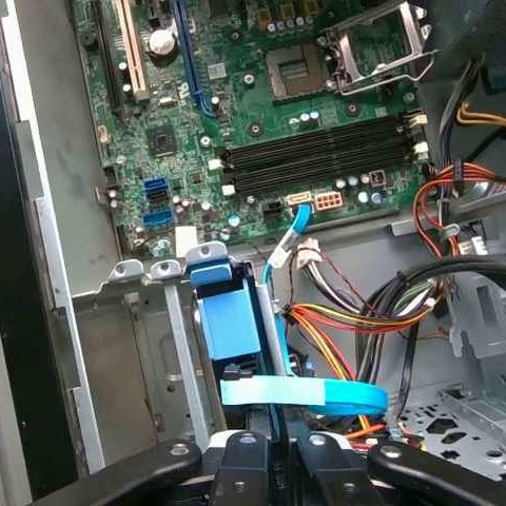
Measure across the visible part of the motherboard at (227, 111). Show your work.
Physical span ≈ 24.4 cm
Edge pixels: (97, 133), (412, 81)
Apparent span = √((412 - 97)² + (133 - 81)²) = 319 px
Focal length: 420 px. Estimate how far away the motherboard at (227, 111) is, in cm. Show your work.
Depth = focal length · physical span / apparent span = 420 · 24.4 / 319 = 32.1 cm
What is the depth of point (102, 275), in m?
0.28
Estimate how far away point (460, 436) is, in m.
0.26
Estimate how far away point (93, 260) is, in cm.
26.5
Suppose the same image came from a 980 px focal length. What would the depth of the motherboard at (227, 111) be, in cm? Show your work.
Depth = focal length · physical span / apparent span = 980 · 24.4 / 319 = 75.0 cm
